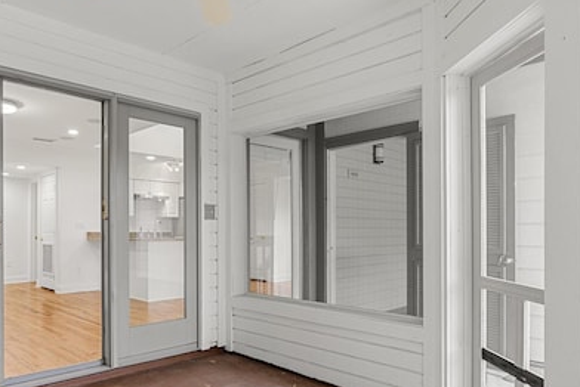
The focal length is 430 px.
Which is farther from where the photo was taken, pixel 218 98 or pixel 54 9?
pixel 218 98

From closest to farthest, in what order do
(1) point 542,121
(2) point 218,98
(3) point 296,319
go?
(1) point 542,121 → (3) point 296,319 → (2) point 218,98

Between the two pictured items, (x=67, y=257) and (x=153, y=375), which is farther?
(x=67, y=257)

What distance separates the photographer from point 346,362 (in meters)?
3.14

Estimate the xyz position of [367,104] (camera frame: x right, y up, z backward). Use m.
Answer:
(0.52, 0.62, -3.22)

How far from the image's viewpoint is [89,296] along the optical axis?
6759 millimetres

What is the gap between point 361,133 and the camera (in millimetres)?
3650

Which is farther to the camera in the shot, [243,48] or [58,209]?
[58,209]

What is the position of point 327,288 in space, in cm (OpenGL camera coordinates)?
(30, -81, -364)

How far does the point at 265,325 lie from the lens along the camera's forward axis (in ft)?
12.2

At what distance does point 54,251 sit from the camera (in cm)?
708

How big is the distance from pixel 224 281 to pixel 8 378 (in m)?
1.98

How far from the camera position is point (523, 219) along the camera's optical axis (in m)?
2.25

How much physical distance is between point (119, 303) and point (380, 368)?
80.6 inches

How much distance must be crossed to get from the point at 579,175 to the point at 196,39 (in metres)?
2.77

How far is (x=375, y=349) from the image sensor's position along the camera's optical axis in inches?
118

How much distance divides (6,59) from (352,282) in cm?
304

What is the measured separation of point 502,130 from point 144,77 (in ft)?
8.75

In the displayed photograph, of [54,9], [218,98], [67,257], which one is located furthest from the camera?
[67,257]

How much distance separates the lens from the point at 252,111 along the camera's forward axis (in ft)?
13.0

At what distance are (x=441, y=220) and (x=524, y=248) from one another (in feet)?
1.67

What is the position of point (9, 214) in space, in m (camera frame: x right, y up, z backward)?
(-5.89, -0.43, -8.17)

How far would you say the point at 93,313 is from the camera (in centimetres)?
527
